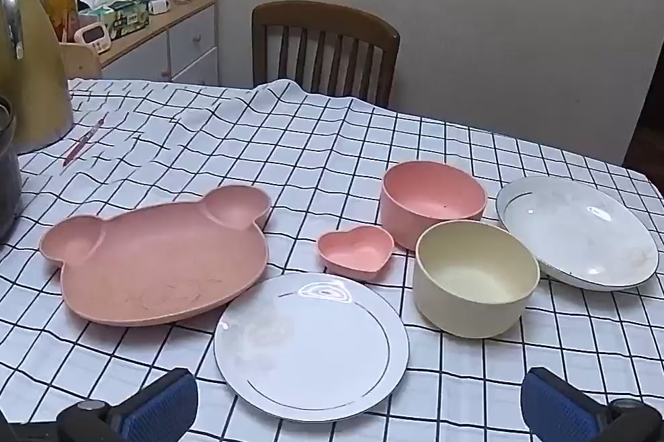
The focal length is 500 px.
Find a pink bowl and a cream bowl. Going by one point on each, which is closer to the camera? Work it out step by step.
Pink bowl: at (419, 194), depth ≈ 57.0 cm
Cream bowl: at (475, 275), depth ≈ 49.0 cm
Comparison: 49.0 < 57.0
Closer to the camera: cream bowl
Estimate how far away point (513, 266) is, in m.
0.467
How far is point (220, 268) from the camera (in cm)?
46.7
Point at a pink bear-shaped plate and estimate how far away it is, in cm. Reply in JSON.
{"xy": [158, 263], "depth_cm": 46.3}
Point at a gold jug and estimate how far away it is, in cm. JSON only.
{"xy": [20, 48], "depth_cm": 50.1}
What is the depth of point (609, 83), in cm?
128.1
